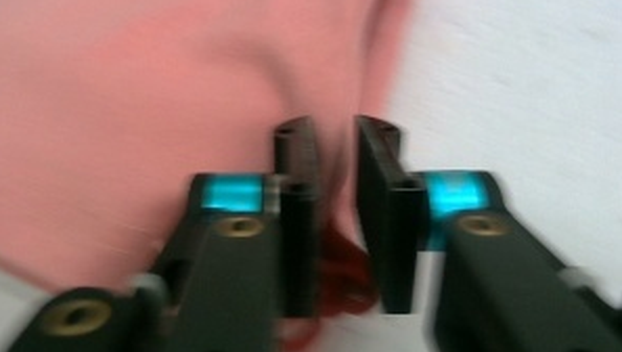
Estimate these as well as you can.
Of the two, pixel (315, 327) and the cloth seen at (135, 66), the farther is the cloth seen at (135, 66).
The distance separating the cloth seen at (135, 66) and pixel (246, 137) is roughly 0.05 metres.
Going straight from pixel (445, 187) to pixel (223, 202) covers 0.04 metres.
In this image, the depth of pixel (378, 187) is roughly 0.09 metres.
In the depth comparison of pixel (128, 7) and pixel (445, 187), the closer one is pixel (445, 187).
